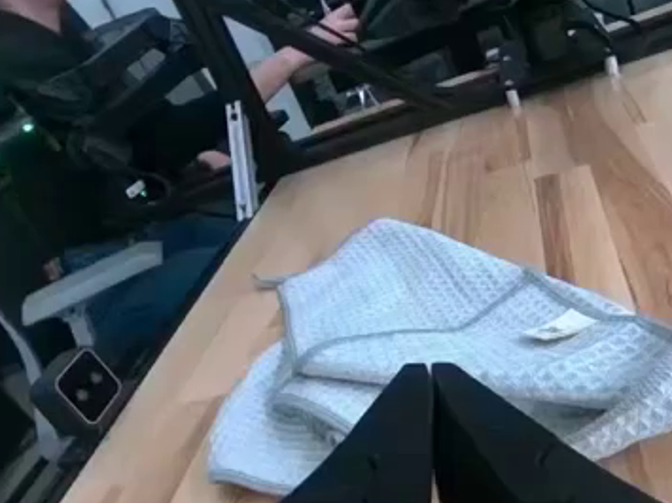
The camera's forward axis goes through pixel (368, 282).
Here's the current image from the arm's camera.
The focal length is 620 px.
Operator: hey, could you tell me where the white label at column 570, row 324 is compared to the gripper's fingertips? i'd like x, y, z in millimeters, with the camera's axes being x right, y down, z forward.
Robot: (88, 2, 208)
